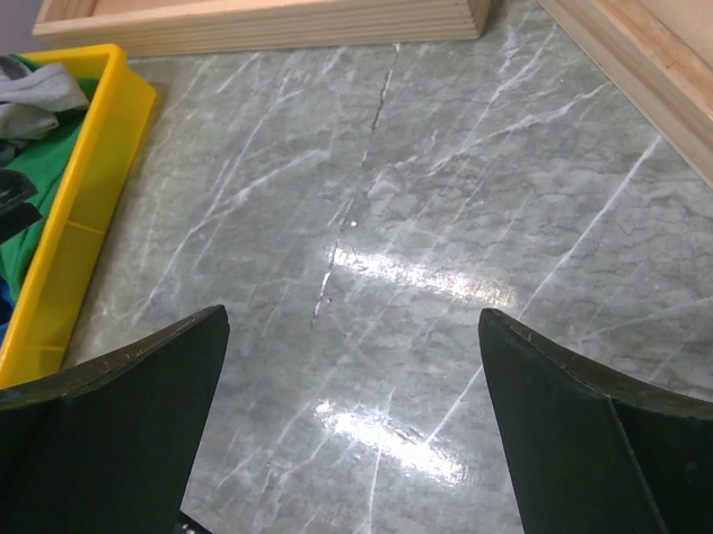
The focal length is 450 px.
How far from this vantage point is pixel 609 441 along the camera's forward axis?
0.223 ft

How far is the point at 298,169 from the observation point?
379mm

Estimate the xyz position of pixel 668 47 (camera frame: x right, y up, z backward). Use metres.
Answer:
(0.159, 0.112, -0.220)

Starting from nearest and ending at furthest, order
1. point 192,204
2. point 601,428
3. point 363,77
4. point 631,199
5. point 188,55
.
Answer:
point 601,428
point 631,199
point 363,77
point 192,204
point 188,55

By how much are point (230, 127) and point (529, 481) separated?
41.1 cm

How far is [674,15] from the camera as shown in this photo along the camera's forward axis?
0.266 m

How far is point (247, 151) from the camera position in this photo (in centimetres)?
41.2

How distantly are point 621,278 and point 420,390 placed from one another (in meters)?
0.139

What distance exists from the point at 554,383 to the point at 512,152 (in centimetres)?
24.1

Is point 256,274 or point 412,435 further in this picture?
point 256,274

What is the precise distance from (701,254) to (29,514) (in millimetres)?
295

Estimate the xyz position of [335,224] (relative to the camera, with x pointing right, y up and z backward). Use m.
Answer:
(-0.016, 0.033, -0.349)

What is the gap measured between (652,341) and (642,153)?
0.112 metres

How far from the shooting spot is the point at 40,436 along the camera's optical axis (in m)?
0.067

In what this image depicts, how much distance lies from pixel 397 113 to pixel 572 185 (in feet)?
0.475

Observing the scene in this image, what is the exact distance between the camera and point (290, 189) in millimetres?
378

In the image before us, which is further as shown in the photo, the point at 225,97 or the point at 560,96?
the point at 225,97

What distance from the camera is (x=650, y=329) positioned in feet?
0.783

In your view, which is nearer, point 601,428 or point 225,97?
point 601,428

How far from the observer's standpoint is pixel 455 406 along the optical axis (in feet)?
0.909

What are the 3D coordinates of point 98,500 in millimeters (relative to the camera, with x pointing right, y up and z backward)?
(-47, -43, -82)

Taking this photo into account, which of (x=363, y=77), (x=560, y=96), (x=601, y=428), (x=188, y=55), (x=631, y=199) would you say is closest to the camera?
(x=601, y=428)

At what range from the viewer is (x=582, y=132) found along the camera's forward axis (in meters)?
0.279
